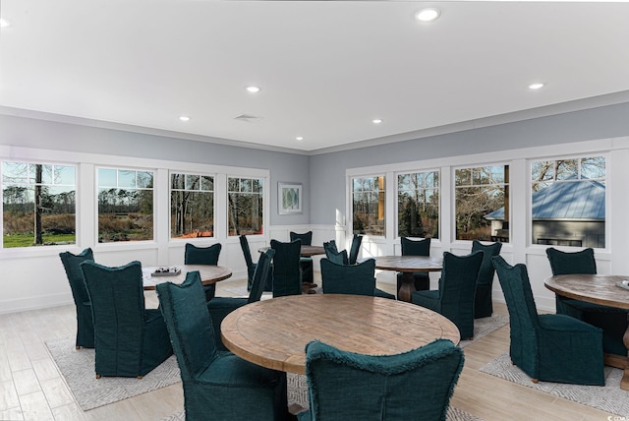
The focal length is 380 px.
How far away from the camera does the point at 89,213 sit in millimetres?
5645

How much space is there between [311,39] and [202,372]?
2.40 metres

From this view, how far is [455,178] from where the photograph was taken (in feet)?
20.2

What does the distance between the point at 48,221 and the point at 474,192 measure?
20.9 ft

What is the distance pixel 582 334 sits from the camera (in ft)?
9.54

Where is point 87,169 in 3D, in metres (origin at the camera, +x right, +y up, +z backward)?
(-3.37, 0.61, -5.62)

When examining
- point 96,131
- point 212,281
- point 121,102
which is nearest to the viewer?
point 212,281

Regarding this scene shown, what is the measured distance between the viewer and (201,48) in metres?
3.04

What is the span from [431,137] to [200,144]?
4.10 meters

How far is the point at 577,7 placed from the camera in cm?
241

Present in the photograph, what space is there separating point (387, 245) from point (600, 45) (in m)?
4.58

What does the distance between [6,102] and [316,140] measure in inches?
179

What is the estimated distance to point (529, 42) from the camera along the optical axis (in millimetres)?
2926

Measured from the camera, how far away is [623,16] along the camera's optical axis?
8.25 feet

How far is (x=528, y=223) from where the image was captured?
5.30 meters

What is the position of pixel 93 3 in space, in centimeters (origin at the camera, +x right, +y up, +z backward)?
(-139, 131, -238)

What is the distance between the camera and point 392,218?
6988mm

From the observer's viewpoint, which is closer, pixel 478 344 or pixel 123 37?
pixel 123 37

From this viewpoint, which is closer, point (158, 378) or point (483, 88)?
point (158, 378)

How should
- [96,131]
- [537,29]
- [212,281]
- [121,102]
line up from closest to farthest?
[537,29], [212,281], [121,102], [96,131]

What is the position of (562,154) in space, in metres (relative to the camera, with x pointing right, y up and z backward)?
(3.27, 0.73, -4.97)

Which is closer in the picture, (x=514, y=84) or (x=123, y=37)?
(x=123, y=37)

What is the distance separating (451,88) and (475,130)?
2.07 meters
